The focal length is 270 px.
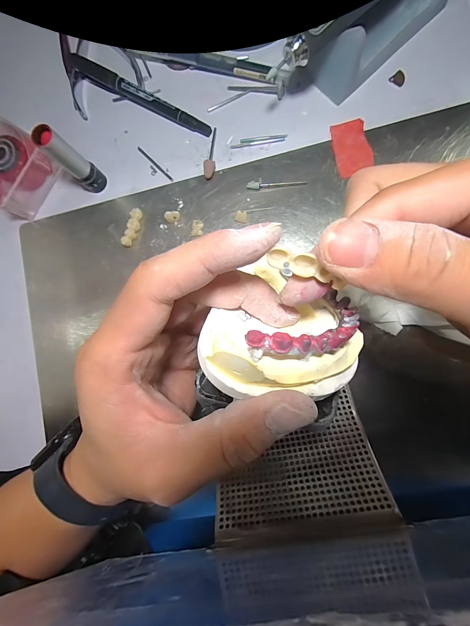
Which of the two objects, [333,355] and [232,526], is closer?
[333,355]

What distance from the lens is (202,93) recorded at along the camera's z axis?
231mm

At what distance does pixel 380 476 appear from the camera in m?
0.153

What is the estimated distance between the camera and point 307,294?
3.99 inches

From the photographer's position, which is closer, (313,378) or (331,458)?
(313,378)

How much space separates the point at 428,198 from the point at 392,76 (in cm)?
20.4

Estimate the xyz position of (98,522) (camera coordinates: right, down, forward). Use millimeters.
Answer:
(-75, 114, 147)

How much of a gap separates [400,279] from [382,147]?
18.6cm

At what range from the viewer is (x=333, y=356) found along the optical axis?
0.108 metres

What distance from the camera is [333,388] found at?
107mm

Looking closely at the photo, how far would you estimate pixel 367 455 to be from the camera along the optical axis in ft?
0.535

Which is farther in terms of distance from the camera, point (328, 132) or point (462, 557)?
point (328, 132)

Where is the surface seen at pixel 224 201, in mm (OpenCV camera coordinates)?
(-8, -92, 220)

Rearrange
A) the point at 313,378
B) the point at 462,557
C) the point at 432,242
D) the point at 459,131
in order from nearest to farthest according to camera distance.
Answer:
the point at 432,242 → the point at 313,378 → the point at 462,557 → the point at 459,131

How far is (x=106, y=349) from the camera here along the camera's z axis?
101 mm

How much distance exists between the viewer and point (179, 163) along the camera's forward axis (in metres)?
0.229

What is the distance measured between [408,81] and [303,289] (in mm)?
230

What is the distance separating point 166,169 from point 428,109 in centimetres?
20.9

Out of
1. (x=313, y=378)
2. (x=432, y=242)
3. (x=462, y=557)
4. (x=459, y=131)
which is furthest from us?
(x=459, y=131)

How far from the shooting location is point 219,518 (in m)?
0.155

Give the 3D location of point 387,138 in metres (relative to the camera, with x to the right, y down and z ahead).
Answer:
(0.117, -0.134, 0.207)

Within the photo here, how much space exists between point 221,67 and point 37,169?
0.177 m

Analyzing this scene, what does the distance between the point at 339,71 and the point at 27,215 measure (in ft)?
0.917
